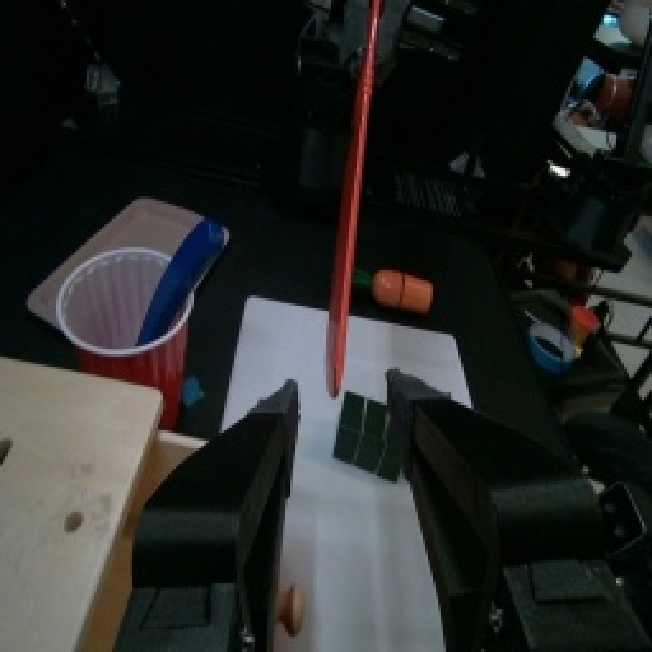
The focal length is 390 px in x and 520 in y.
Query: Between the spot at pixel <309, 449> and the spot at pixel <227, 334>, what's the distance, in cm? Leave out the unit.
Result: 14.9
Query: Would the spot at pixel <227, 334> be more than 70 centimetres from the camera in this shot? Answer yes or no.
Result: No.
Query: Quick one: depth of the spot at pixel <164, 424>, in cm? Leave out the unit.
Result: 32.9
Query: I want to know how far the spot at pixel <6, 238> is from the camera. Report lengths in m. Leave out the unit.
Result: 0.485
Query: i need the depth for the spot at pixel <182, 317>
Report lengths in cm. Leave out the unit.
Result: 31.1
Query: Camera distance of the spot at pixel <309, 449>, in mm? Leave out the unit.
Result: 375
